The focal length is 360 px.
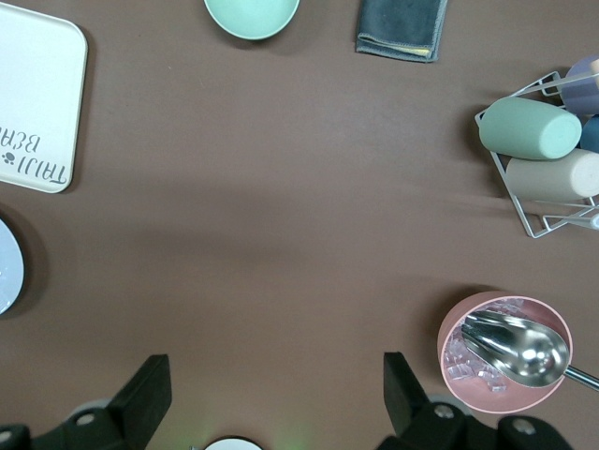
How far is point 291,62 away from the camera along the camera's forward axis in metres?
0.551

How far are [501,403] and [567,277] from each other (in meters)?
0.240

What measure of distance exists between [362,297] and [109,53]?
0.563 m

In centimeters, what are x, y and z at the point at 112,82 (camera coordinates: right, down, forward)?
(-29.6, -22.4, 56.2)

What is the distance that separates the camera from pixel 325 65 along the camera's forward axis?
55.1 cm

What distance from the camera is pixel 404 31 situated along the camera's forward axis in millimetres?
531

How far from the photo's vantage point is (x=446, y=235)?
600 millimetres

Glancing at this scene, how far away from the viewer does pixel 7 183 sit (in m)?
0.593

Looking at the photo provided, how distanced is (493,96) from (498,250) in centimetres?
24.9

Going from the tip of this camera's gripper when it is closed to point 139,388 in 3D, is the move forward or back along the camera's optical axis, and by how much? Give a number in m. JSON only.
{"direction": "back", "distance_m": 0.044}

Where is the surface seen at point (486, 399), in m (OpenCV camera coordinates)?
(0.300, 0.282, 0.584)

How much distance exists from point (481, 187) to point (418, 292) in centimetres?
20.0

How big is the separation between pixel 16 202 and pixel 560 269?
92.4 cm

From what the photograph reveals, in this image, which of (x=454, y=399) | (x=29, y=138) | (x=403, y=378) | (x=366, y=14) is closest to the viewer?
(x=403, y=378)

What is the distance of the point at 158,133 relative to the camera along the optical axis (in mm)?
576

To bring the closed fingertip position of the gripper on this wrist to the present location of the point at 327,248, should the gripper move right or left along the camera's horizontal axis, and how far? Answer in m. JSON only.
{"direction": "right", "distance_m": 0.053}

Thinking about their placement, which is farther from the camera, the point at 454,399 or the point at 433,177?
the point at 454,399

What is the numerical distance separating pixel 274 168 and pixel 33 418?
0.663m

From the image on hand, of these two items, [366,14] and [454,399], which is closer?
[366,14]

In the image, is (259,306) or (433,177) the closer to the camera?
(433,177)

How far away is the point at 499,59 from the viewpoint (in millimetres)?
544

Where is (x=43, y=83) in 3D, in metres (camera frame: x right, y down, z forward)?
(-0.403, -0.222, 0.560)

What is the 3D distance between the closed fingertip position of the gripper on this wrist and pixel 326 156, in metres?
0.451

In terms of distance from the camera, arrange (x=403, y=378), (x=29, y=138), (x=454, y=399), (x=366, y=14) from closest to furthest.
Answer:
(x=403, y=378) < (x=366, y=14) < (x=29, y=138) < (x=454, y=399)

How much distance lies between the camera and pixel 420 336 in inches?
25.09

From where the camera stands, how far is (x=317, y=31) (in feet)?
1.777

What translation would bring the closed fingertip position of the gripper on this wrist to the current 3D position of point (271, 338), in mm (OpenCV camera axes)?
(-42, 140, 479)
